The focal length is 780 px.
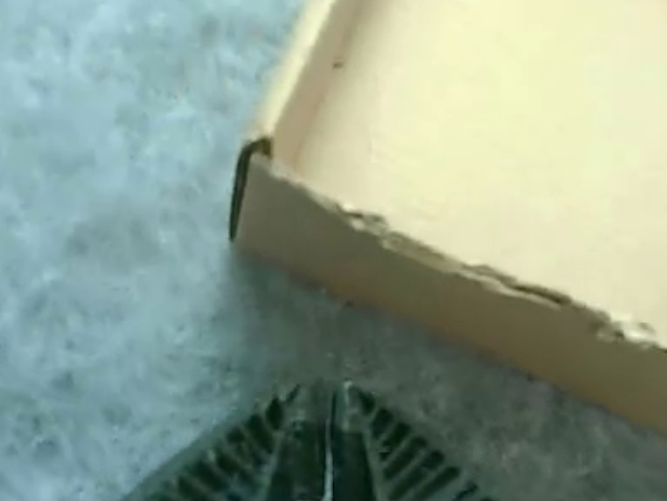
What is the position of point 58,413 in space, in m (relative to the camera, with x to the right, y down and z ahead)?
(-0.052, 0.031, 0.152)

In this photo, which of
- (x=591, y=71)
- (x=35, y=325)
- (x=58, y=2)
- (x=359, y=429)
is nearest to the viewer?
(x=359, y=429)

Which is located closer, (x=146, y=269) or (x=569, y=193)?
(x=146, y=269)

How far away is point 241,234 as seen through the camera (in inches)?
6.18

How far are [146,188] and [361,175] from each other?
0.154 feet

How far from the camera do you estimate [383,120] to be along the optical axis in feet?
0.599

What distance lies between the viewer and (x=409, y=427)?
115mm

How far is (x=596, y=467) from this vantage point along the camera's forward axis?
17.0 cm

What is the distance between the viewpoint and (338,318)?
6.61 inches

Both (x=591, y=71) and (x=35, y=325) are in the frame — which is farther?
(x=591, y=71)

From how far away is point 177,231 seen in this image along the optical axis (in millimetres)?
167

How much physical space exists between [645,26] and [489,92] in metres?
0.053

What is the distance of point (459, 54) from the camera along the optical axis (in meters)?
0.192

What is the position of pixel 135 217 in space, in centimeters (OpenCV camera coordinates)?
(-4.1, -0.7, 16.6)

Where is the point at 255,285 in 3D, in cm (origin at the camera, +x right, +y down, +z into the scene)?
(-1.6, 0.7, 16.6)

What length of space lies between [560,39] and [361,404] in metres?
0.125

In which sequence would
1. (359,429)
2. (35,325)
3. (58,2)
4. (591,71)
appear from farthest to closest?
(591,71) → (58,2) → (35,325) → (359,429)

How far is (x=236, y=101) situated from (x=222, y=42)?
15 millimetres

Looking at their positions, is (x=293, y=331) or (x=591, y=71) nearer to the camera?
(x=293, y=331)

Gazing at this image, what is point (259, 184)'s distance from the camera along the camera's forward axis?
0.128 m

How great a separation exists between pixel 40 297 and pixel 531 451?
4.20 inches

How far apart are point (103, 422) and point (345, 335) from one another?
51 millimetres

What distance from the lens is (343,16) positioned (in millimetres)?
160
